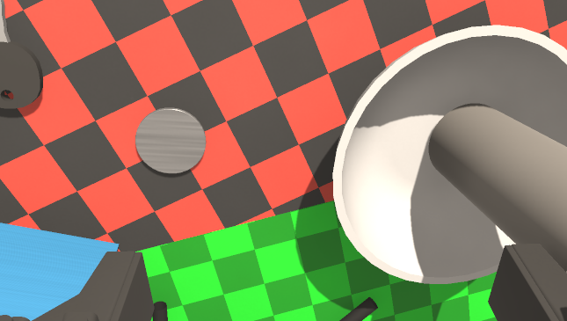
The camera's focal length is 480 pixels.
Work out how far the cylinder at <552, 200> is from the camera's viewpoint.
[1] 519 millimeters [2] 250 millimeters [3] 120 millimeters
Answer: [3]
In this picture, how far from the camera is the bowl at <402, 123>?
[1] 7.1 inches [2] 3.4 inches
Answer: [1]
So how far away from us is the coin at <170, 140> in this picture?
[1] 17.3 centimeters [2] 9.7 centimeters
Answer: [1]
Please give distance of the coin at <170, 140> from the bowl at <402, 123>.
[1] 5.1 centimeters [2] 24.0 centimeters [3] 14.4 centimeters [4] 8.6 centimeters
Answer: [4]
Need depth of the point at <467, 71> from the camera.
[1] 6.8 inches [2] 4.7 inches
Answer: [1]
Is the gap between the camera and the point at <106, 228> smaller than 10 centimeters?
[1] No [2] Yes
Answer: [1]
